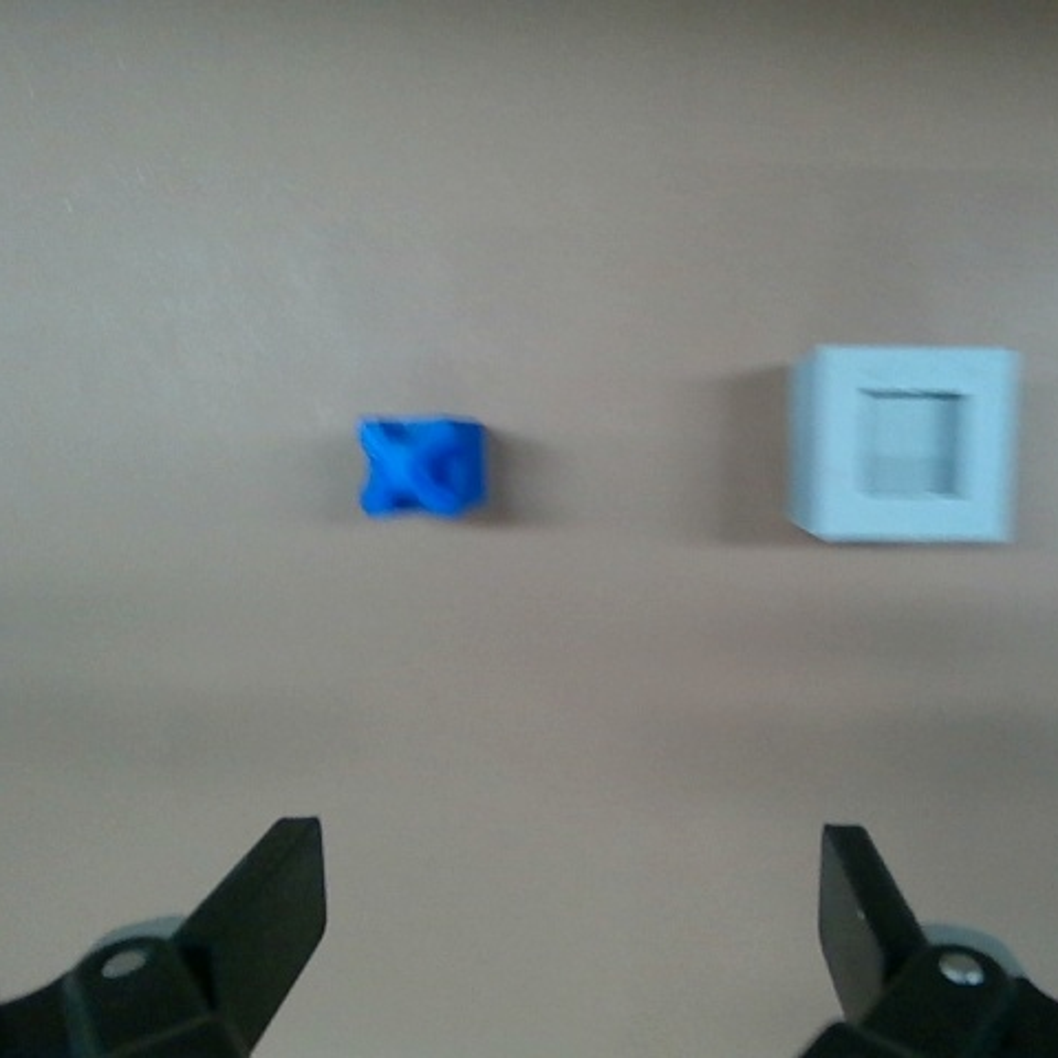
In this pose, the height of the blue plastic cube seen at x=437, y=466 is 8.6 cm.
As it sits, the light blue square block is 7.8 cm tall.
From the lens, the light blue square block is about 41.2 cm away.
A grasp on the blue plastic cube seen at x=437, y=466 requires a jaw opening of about 4.5 cm.
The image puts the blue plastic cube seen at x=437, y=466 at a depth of 39.9 cm.
